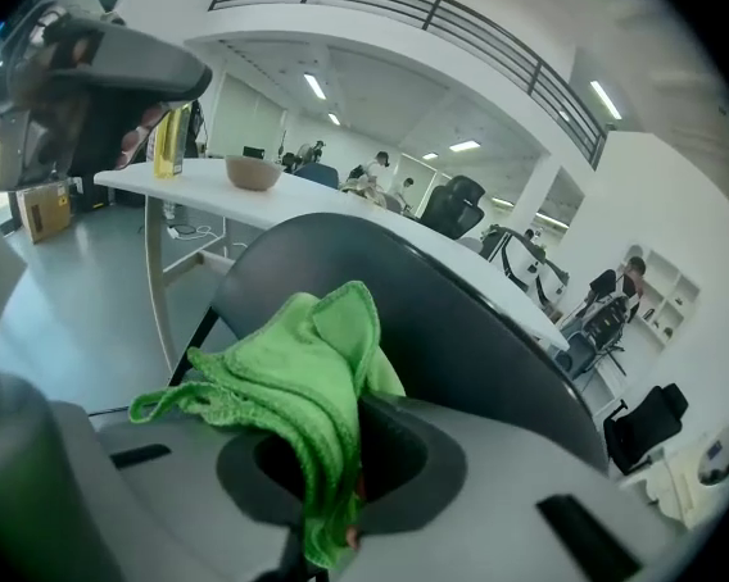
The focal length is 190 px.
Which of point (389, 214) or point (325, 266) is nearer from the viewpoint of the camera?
point (325, 266)

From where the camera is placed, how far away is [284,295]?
0.154m

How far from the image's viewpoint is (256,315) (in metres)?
0.165

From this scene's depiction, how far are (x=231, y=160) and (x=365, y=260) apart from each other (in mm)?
293

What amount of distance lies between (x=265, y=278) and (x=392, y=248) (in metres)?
0.119

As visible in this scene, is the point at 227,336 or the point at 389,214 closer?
the point at 389,214

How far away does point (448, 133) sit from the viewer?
309.4cm

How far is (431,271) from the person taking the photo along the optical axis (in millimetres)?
111

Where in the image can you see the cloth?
(302, 381)

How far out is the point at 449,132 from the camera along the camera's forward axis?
3.018 m

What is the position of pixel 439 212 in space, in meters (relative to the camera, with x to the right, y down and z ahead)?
(0.553, -0.575, 1.332)

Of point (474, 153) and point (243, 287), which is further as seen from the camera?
point (474, 153)

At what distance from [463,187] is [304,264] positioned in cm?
147.2

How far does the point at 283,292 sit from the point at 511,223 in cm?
290.3

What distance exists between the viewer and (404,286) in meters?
0.115

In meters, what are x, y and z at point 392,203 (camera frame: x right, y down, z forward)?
(0.179, -0.552, 1.162)

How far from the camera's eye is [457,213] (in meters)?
1.317

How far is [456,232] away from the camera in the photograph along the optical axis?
4.711 ft
